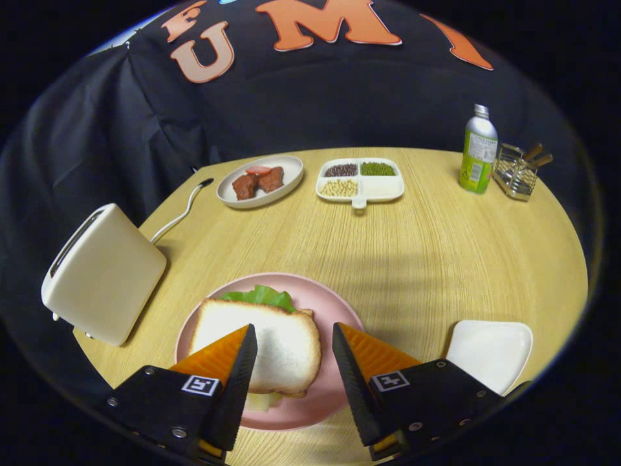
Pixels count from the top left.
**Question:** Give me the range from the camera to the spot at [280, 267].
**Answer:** about 28.4 cm

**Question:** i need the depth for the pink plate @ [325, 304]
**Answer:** about 20.7 cm

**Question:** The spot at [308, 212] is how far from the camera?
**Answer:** about 36.1 cm

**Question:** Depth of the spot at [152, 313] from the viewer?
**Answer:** about 24.6 cm

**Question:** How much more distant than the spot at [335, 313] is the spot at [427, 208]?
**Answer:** about 11.3 cm

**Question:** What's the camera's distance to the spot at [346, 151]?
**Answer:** about 54.4 cm

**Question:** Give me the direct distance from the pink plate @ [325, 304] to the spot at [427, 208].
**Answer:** about 24.3 cm

